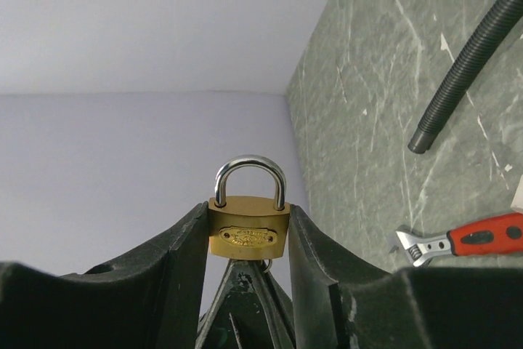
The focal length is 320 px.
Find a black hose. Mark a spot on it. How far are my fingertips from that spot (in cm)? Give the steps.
Where the fingertips would meet: pixel (249, 212), depth ~ 14.9 cm
Black hose: pixel (494, 28), depth ~ 29.3 cm
Forward = object depth - fingertip depth = 29.3 - 14.9 = 14.4 cm
Right of the fingertips ~ 22.5 cm
Down from the fingertips ~ -15.4 cm
Distance = sqrt(forward**2 + right**2 + down**2) = sqrt(14.4**2 + 22.5**2 + (-15.4)**2) = 30.8 cm
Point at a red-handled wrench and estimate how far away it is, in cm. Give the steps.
Pixel: (511, 233)
Opposite edges: (475, 221), (479, 255)
Span in pixels = sqrt((479 - 475)**2 + (255 - 221)**2) = 34 px
Physical span ~ 3.4 cm
Distance from the camera = focal length * physical span / span in pixels = 320 * 3.4 / 34 = 32.0 cm
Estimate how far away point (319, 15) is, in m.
0.68
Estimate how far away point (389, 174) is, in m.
0.48
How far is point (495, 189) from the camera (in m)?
0.32
